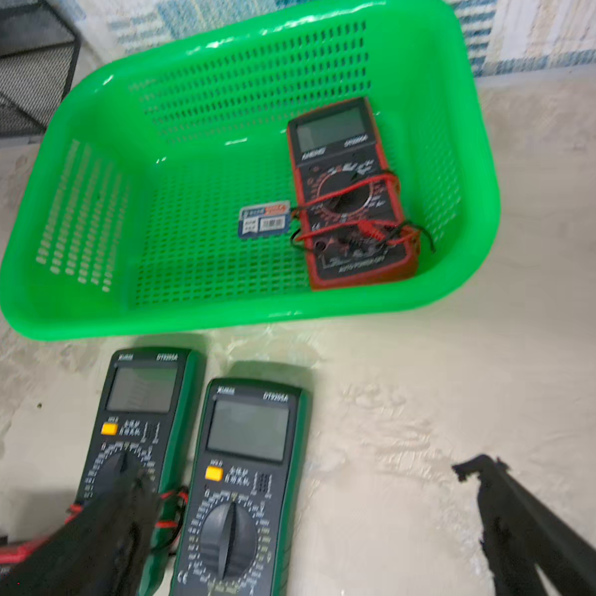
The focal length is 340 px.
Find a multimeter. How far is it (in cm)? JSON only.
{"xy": [254, 423], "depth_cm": 26.1}
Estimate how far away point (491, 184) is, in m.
0.207
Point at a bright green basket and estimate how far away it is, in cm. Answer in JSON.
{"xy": [165, 147], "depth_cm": 40.3}
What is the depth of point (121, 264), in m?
0.361
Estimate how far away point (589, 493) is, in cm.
22.0
